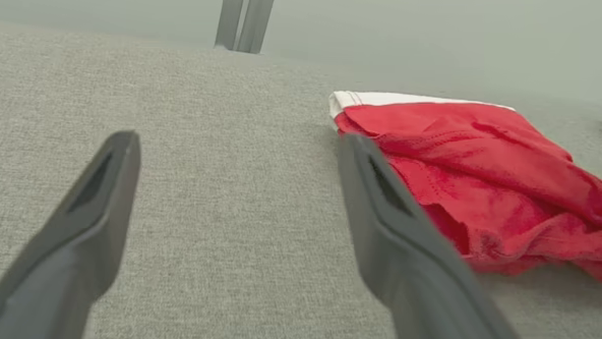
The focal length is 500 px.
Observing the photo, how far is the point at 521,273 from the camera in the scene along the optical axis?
12.46 inches

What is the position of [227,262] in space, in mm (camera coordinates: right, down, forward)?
(-38, 47, 254)

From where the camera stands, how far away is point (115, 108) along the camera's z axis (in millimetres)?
327

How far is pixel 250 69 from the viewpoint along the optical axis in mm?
443

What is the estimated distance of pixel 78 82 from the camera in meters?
0.342

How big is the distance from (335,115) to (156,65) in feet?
0.522

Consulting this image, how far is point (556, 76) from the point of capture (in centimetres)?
100.3

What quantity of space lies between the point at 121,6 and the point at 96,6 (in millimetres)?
39

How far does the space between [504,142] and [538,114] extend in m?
0.242

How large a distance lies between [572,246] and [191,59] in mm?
315

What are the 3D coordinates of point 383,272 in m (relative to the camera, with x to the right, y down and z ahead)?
(0.013, 0.016, 0.086)

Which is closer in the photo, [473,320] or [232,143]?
[473,320]

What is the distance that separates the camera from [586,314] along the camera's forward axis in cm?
31.1

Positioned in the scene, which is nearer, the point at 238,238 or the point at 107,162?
the point at 107,162

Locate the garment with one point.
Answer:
(489, 200)

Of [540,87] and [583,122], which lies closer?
[583,122]

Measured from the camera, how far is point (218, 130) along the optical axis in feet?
1.116

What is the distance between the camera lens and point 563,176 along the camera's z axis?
0.316m
